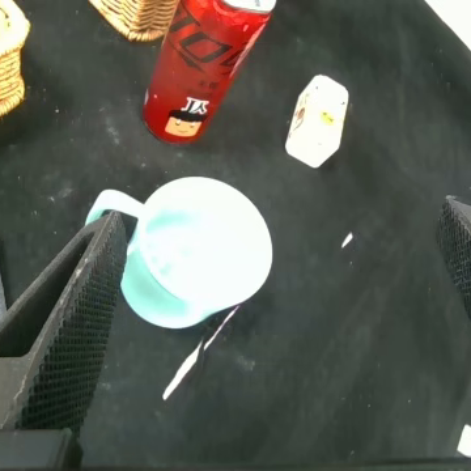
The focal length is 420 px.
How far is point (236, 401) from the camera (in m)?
0.306
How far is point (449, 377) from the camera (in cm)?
40.6
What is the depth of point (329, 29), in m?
0.536
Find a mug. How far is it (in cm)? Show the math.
Pixel: (196, 249)
Edges: (159, 188), (219, 310)
Apparent size = sqrt((219 - 159)^2 + (310 - 188)^2) = 136 px
Physical size: about 7.5 cm
Distance = focal length * physical size / apparent size = 420 * 7.5 / 136 = 23.2 cm
